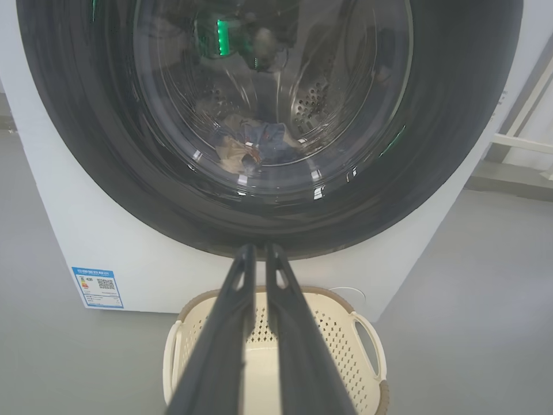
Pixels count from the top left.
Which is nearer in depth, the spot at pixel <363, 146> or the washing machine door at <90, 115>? The washing machine door at <90, 115>, by the look of it.
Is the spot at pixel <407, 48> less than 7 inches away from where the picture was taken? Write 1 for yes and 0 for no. 0
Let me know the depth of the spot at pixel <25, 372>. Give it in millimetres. I'd estimate 432 millimetres.
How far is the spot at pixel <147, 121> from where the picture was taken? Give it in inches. It's 13.3 inches away.
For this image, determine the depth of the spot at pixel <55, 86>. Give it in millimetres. It's 276 millimetres away.
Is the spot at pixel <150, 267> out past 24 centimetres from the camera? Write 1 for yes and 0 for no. 1
